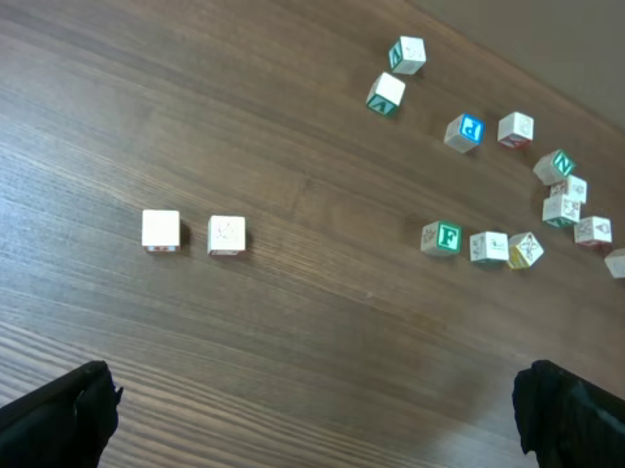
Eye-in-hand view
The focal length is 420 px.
the point at 284,164-the point at 100,403 closer to camera: point at 100,403
the point at 257,182 distance from viewpoint (centimeters): 42.3
the point at 590,137 observed depth (centimeters): 59.0
